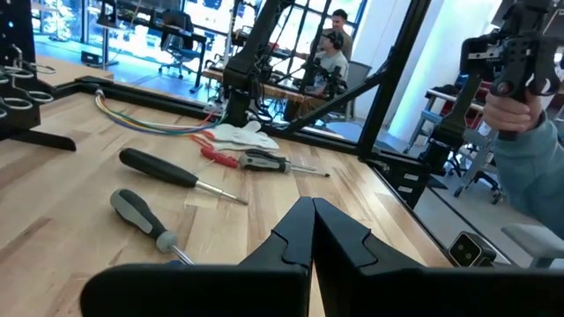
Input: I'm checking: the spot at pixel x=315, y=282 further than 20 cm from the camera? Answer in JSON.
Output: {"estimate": true}
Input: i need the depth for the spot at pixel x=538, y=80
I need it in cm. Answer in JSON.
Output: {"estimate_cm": 39.1}
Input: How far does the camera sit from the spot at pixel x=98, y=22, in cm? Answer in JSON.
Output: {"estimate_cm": 332.6}
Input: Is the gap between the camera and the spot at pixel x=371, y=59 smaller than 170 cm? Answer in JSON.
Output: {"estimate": false}
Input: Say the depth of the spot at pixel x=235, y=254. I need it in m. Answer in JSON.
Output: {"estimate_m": 0.329}
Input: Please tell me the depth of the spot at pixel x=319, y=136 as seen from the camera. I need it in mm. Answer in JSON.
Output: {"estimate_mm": 804}
